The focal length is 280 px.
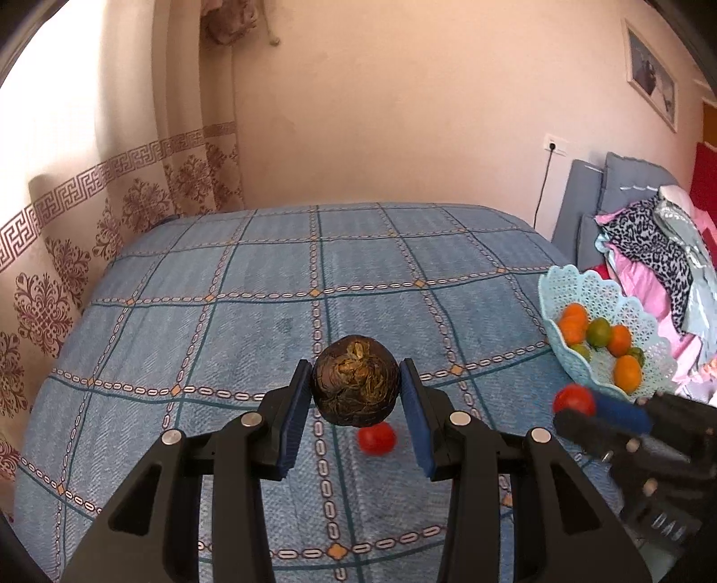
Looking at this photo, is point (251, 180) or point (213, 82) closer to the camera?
point (213, 82)

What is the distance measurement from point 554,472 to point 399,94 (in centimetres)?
119.6

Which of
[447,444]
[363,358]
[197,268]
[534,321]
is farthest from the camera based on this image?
[197,268]

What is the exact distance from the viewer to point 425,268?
1.161 ft

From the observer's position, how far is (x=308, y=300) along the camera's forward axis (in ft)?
0.988

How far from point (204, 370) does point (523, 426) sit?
0.282m

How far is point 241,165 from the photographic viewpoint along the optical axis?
994mm

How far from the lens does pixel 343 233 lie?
423 millimetres

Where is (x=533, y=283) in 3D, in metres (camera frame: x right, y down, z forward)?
(0.248, -0.018, 0.327)

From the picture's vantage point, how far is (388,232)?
1.429 ft

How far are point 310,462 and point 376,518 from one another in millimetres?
62

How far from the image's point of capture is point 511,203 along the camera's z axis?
1205 millimetres

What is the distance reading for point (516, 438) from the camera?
0.226 ft

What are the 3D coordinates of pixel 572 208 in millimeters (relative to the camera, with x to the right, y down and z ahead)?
(1208, -490, 1129)

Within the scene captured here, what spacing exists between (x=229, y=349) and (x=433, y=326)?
0.664ft

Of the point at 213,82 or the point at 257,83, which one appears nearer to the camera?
the point at 213,82

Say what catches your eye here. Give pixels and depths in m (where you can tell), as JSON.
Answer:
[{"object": "blue patterned bedspread", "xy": [224, 323], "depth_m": 0.262}, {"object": "patterned curtain", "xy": [89, 224]}, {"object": "dark brown wrinkled round fruit", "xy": [355, 387], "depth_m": 0.104}, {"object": "light blue lattice fruit bowl", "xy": [582, 287], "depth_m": 0.269}, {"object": "pink wall", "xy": [403, 112], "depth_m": 0.926}]

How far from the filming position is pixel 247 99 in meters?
0.823
